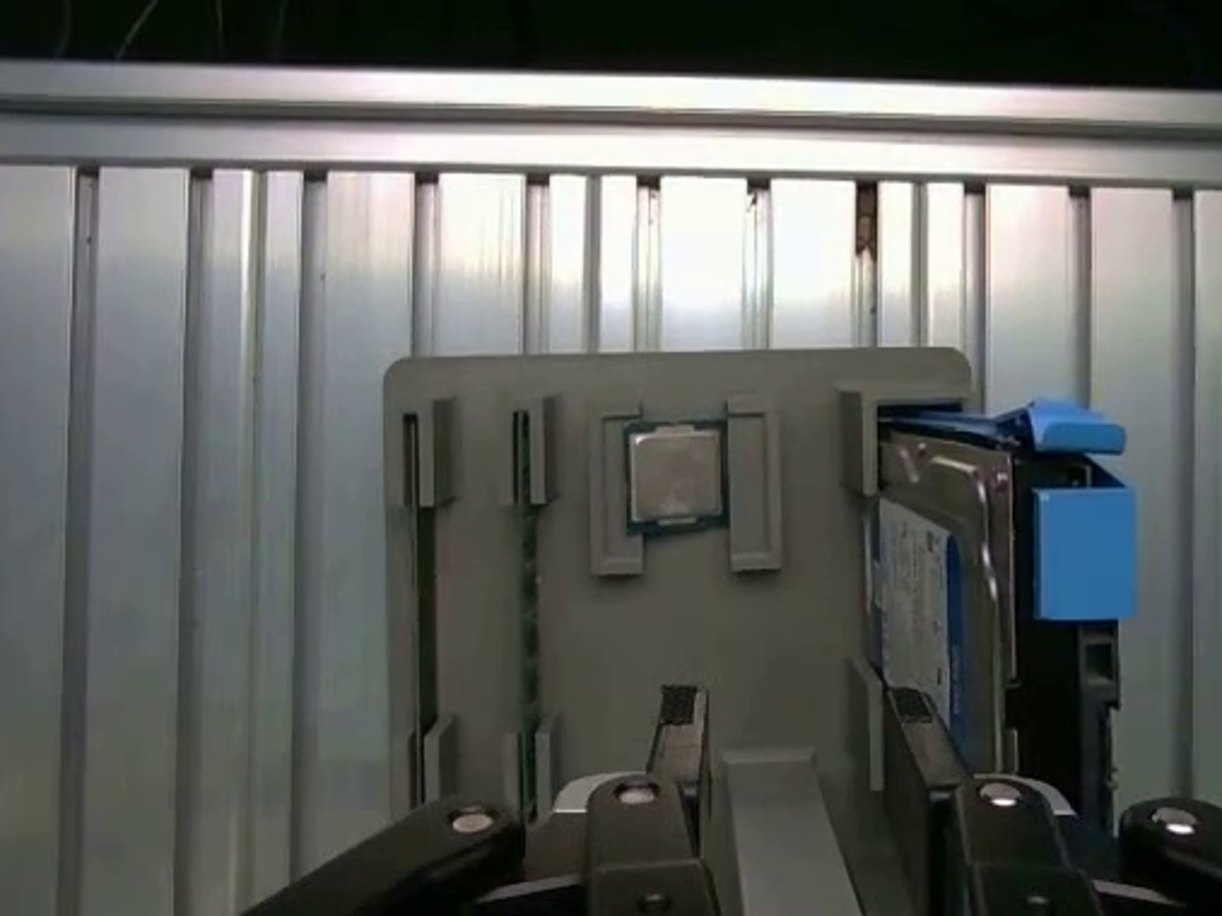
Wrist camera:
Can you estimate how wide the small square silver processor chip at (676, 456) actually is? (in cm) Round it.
The real-world width of the small square silver processor chip at (676, 456) is close to 3 cm.

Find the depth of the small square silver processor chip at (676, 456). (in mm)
From the lens, the small square silver processor chip at (676, 456) is about 328 mm away.

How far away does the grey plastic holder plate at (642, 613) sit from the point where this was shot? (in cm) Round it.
The distance between the lens and the grey plastic holder plate at (642, 613) is 33 cm.

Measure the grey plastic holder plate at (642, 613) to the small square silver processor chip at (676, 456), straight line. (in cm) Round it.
Between the grey plastic holder plate at (642, 613) and the small square silver processor chip at (676, 456), the distance is 6 cm.

